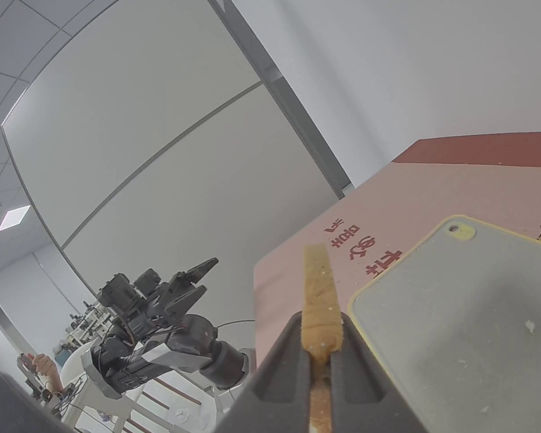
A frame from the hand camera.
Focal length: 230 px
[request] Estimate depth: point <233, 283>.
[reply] From where the picture was taken, point <233, 283> is about 78.8 cm away.
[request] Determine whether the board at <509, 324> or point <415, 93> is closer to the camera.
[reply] Comparing how far the board at <509, 324> and point <415, 93> are from the camera, the nearer is the board at <509, 324>.
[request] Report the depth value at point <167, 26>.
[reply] The camera sees point <167, 26> at a depth of 58.9 cm.
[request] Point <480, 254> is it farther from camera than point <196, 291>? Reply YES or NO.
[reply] NO
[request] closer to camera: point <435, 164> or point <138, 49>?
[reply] Comparing point <435, 164> with point <138, 49>, the nearer to the camera is point <435, 164>.
